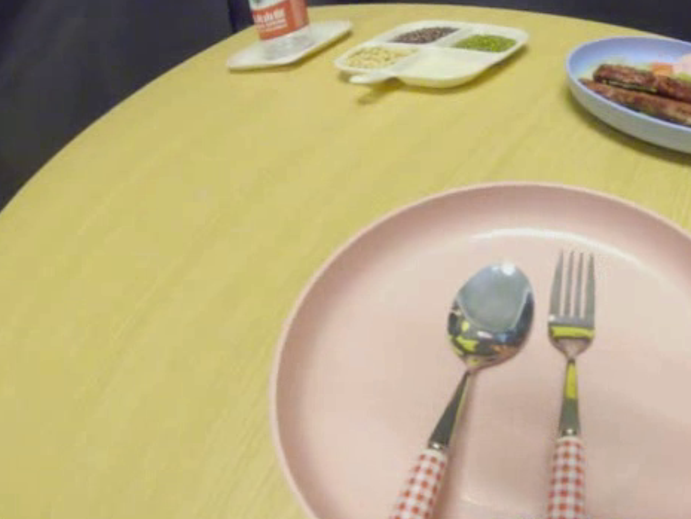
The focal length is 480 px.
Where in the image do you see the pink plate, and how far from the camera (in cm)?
(682, 375), 15.2 cm

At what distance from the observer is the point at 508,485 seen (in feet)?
0.477

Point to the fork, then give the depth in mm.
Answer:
[569, 403], 156 mm

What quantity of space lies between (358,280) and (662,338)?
0.140 m

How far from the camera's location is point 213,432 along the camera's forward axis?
20.2 centimetres

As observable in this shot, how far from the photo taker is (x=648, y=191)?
0.242 metres

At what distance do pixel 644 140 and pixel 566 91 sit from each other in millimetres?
98

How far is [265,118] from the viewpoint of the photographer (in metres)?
0.413

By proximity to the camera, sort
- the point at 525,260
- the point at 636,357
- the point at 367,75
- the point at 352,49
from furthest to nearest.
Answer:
the point at 352,49 > the point at 367,75 > the point at 525,260 > the point at 636,357

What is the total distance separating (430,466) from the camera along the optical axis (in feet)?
0.483

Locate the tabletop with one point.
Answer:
(132,301)

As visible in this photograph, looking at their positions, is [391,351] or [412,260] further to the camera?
[412,260]

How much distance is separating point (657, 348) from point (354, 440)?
0.440 ft

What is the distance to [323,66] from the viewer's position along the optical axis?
481 mm

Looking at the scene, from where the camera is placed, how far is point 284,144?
36.4 cm

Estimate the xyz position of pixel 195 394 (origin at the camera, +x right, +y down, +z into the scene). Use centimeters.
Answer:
(-8.0, 6.7, 21.9)

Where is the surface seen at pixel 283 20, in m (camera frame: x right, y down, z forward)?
(-0.109, -0.300, 0.474)

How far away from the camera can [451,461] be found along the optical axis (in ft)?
0.523

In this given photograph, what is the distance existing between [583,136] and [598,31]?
0.293 metres
